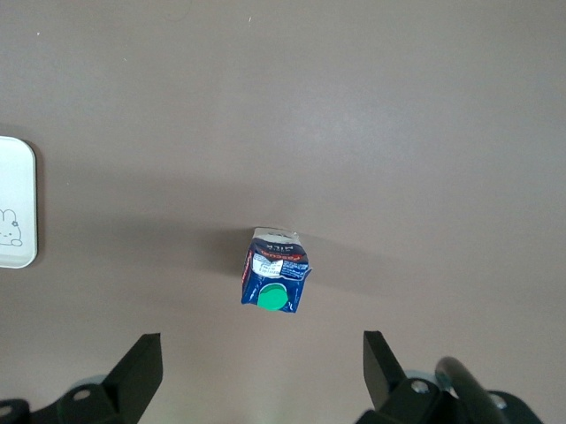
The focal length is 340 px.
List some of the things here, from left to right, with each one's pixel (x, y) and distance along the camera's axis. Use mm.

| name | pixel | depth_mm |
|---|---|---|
| white plastic tray | [18, 184] | 554 |
| blue milk carton | [277, 267] | 386 |

